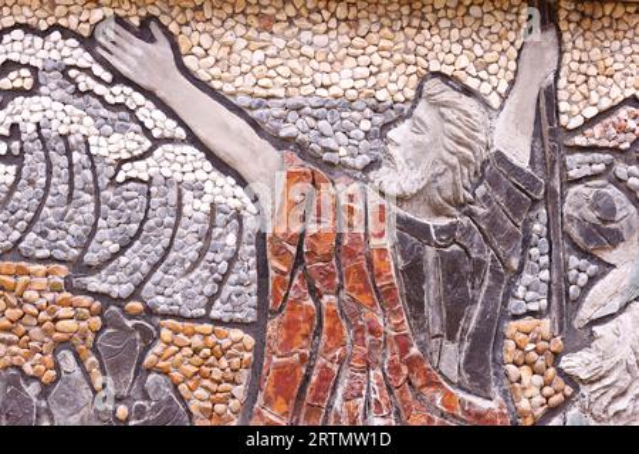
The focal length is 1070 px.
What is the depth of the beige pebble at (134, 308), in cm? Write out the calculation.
Opposite edges: (123, 308), (144, 308)
True size ≈ 6.5 cm
Apparent size = 144 - 123 = 21 px
Distance from the camera = focal length × true size / apparent size = 1070 × 6.5 / 21 = 331.2 cm
